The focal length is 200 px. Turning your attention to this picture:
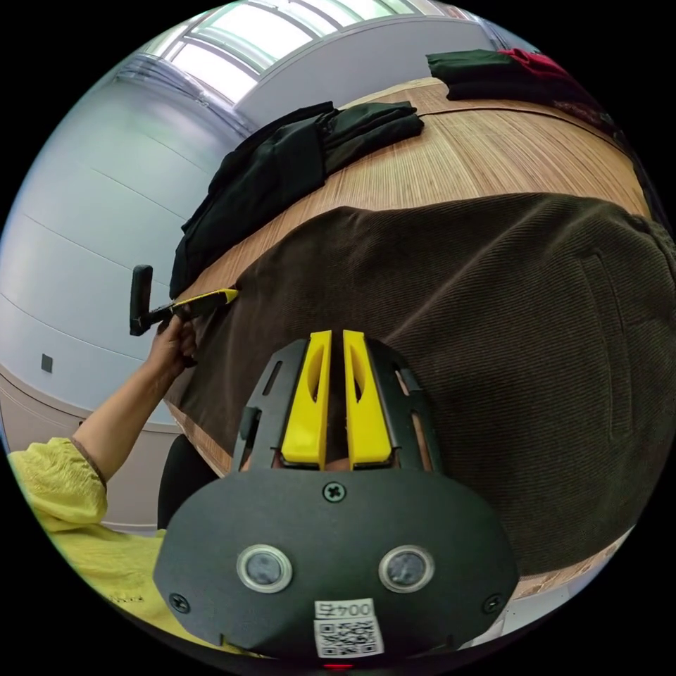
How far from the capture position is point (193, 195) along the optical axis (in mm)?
1049

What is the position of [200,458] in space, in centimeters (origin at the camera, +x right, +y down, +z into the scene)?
(-34.8, 28.9, 36.7)

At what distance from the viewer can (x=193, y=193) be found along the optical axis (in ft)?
3.433

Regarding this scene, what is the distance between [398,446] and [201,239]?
738 millimetres

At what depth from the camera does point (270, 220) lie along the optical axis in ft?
1.312

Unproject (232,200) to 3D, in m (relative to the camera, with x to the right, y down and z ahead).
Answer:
(-0.287, -0.384, 0.397)

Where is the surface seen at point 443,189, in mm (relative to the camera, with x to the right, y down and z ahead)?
(132, -194, 180)

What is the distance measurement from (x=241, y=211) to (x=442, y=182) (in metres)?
0.464

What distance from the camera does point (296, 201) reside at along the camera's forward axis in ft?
1.175

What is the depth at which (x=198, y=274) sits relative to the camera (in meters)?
0.627

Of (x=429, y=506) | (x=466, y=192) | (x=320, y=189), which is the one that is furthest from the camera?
(x=320, y=189)

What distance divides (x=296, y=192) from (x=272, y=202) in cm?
6.7

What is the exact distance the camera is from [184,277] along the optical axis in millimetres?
621

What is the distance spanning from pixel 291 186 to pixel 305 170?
1.87 inches

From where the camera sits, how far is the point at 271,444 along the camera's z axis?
0.205 ft

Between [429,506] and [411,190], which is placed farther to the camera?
[411,190]

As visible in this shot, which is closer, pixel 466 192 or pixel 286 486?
pixel 286 486

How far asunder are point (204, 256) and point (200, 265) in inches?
2.42

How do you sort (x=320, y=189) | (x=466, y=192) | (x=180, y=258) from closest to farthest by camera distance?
(x=466, y=192), (x=320, y=189), (x=180, y=258)

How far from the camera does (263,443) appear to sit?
0.063 metres

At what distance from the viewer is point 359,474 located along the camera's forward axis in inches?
1.95

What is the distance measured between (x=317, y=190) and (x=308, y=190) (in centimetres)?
2.0

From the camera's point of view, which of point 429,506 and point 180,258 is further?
point 180,258
